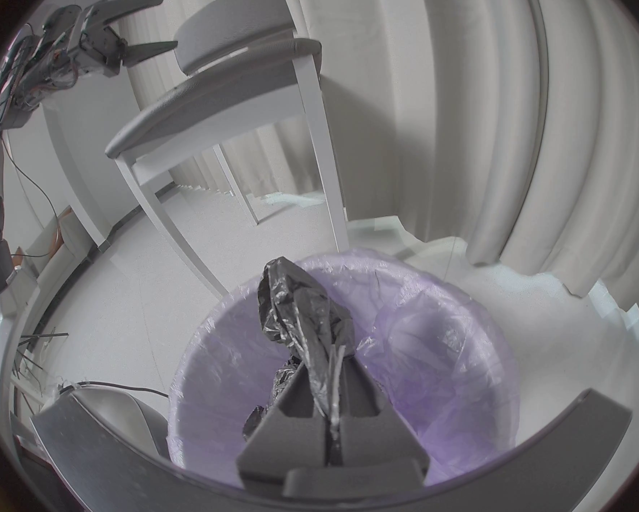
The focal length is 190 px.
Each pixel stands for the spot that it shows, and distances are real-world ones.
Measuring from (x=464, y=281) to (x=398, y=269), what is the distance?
355mm

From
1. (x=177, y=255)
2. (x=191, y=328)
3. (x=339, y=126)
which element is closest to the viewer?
(x=339, y=126)

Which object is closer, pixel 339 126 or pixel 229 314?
pixel 229 314

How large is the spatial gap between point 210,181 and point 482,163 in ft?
4.813

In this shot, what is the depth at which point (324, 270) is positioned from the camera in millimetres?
154

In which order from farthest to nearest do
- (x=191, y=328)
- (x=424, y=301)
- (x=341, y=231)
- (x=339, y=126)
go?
(x=191, y=328) > (x=339, y=126) > (x=341, y=231) > (x=424, y=301)

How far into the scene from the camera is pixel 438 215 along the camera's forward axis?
37.2cm

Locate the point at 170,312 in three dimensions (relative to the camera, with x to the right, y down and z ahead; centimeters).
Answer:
(-48.2, 18.3, 49.6)

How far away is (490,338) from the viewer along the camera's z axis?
0.259 ft

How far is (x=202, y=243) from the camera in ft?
2.492

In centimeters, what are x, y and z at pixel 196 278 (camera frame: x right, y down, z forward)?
(-42.8, 8.1, 58.1)

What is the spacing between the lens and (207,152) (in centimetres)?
92.9

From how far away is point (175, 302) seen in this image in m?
0.523

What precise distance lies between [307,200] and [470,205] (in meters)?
0.614

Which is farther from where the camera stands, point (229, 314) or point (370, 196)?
point (370, 196)

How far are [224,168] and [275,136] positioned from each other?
0.228m

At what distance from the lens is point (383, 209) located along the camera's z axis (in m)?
0.529

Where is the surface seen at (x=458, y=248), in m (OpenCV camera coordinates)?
(0.369, -0.018, 0.420)

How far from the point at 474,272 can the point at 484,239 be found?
10.5cm

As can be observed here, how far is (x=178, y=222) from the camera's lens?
1.080 m

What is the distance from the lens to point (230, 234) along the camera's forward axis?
74.7 centimetres

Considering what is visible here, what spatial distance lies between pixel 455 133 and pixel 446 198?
139mm
